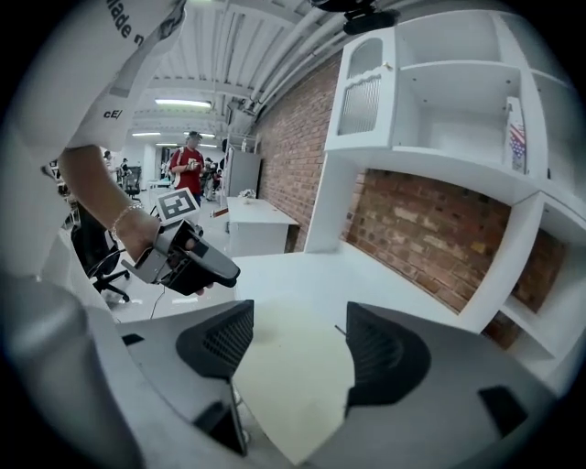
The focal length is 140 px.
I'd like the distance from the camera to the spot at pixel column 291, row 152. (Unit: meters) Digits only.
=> 1.455
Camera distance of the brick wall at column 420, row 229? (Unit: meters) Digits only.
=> 0.484
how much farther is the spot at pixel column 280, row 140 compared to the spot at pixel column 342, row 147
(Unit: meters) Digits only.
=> 1.251
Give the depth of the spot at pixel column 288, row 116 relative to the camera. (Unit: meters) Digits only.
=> 1.496
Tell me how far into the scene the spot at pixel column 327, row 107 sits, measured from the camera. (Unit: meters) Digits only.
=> 0.916
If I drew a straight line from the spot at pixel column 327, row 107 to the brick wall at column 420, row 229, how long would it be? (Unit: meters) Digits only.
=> 1.178
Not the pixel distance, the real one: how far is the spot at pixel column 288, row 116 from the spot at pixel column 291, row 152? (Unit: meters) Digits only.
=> 0.610
